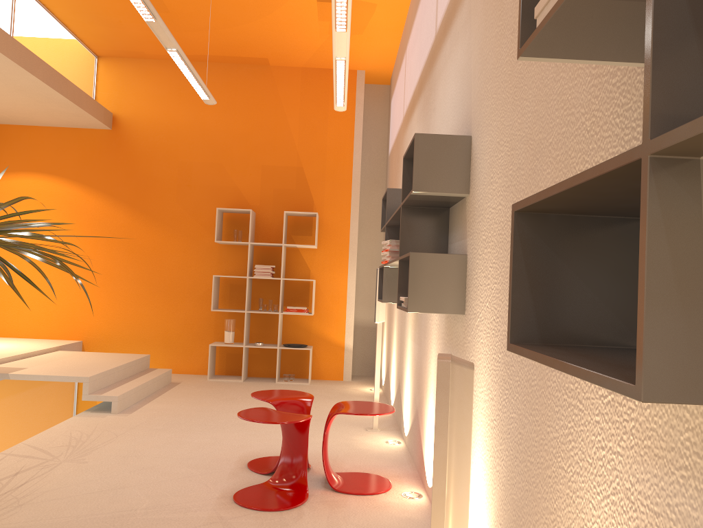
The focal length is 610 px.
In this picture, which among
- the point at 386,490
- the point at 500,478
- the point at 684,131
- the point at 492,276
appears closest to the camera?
the point at 684,131

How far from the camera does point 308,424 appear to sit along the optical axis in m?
3.41

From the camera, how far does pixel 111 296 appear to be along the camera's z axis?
743 centimetres

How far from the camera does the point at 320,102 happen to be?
7.57 metres

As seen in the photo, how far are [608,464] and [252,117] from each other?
6916 mm

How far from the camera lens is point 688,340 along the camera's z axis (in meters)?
0.61

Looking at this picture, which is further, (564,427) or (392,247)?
(392,247)

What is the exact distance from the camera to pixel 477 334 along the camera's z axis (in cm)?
241

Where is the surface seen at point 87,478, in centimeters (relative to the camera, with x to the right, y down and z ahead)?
(-150, 122, 346)

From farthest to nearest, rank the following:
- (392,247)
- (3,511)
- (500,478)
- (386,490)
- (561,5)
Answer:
(392,247)
(386,490)
(3,511)
(500,478)
(561,5)

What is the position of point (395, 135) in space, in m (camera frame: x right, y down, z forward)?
(0.49, -1.44, 6.80)

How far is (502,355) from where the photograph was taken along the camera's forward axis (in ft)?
6.66

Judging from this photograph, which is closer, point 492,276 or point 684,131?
point 684,131

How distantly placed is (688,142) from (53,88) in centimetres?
650

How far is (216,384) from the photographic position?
677 cm

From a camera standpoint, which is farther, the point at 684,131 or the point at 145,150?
the point at 145,150

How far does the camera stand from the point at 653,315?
0.61 meters

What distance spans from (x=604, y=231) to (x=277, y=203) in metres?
6.60

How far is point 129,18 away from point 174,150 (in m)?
1.63

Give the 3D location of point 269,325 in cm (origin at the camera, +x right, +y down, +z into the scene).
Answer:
(-100, 75, 745)

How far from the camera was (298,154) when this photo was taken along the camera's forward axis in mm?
7539

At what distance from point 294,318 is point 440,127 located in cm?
432

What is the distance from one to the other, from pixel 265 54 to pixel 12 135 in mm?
3272
